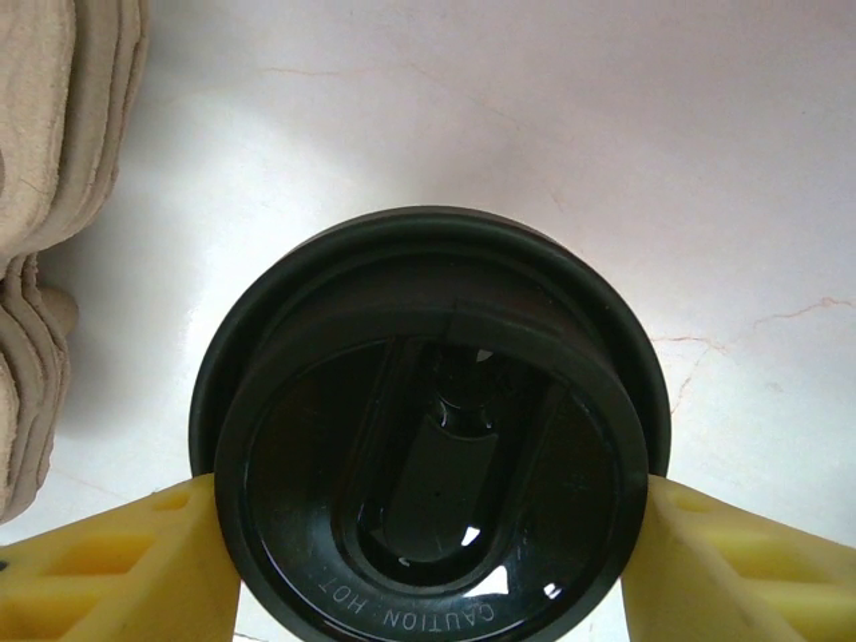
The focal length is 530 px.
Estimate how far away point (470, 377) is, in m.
0.083
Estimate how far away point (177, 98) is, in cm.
18.8
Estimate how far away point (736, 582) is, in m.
0.060
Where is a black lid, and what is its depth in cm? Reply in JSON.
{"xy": [430, 420], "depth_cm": 8.3}
